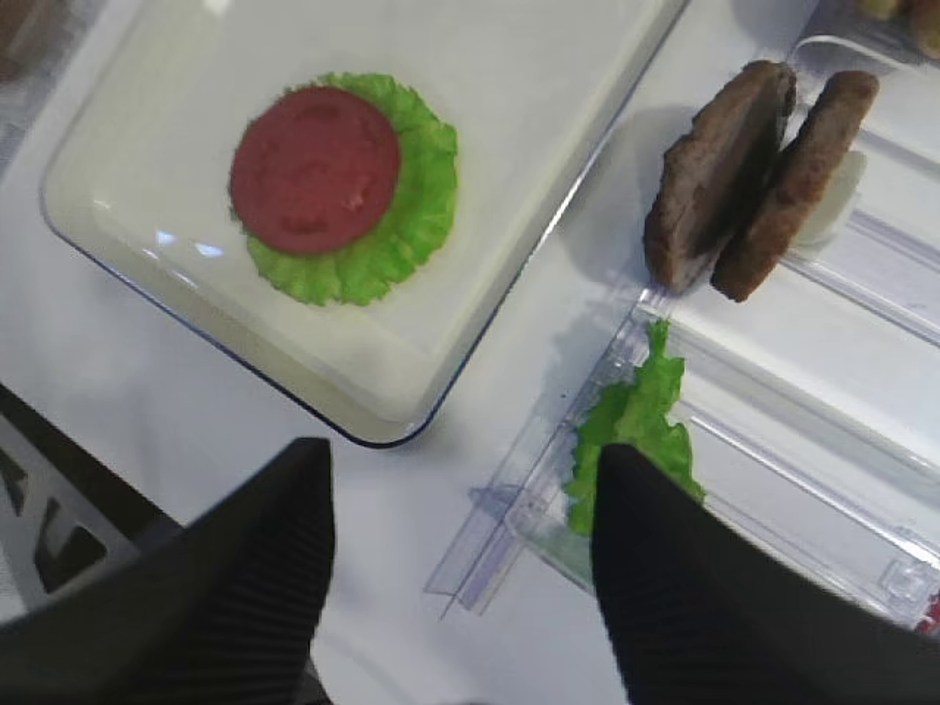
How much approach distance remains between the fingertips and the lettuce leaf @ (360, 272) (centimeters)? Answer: 22.3 cm
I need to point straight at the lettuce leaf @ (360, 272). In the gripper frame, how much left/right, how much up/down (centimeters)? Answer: Left by 5.2 cm and down by 3.2 cm
